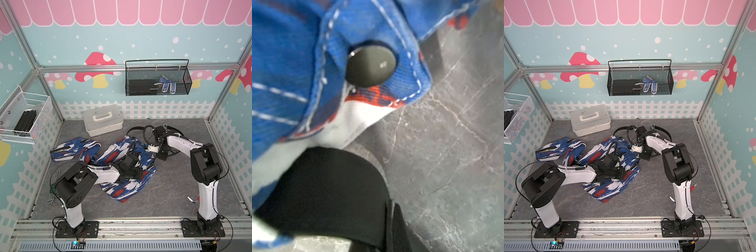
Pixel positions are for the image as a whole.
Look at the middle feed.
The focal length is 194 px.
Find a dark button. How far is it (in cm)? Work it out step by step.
Pixel: (370, 66)
Edges: (370, 87), (371, 44)
Size in the image = √((371 − 370)² + (87 − 44)²) = 43 px
Actual size ≈ 1.5 cm
Depth = focal length × actual size / size in the image = 194 × 1.5 / 43 = 6.8 cm
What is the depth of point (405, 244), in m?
0.068
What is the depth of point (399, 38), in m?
0.063
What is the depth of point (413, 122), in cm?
9.4
